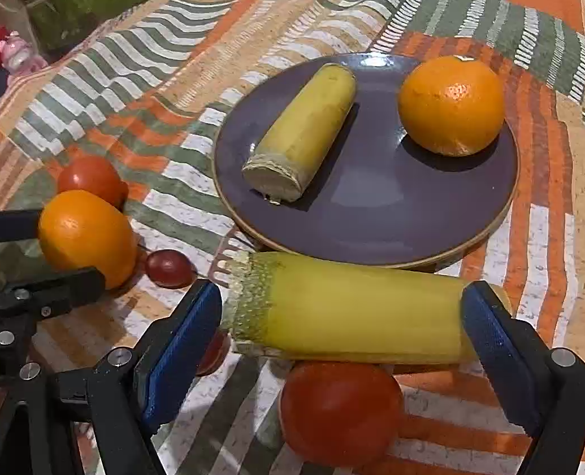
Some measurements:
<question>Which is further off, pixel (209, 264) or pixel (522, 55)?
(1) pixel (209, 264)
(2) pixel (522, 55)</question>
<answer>2</answer>
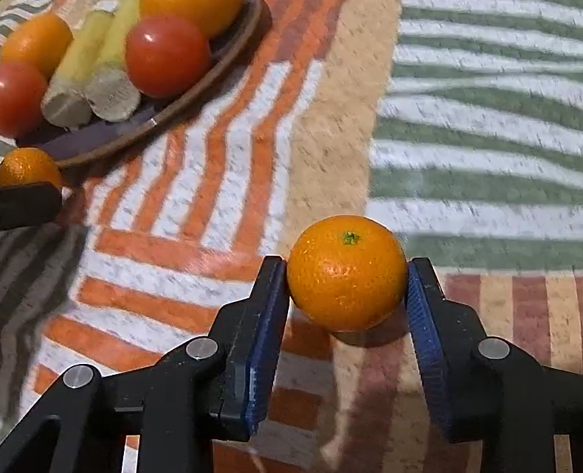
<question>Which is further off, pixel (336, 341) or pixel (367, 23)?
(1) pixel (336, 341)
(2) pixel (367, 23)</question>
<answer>2</answer>
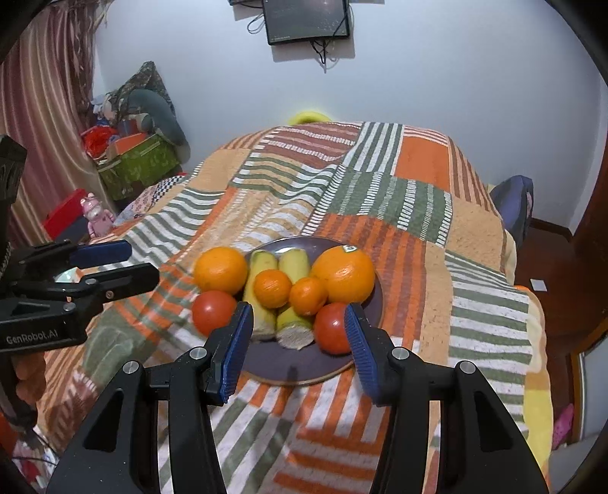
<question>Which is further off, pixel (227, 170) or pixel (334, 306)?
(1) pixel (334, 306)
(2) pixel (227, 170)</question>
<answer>2</answer>
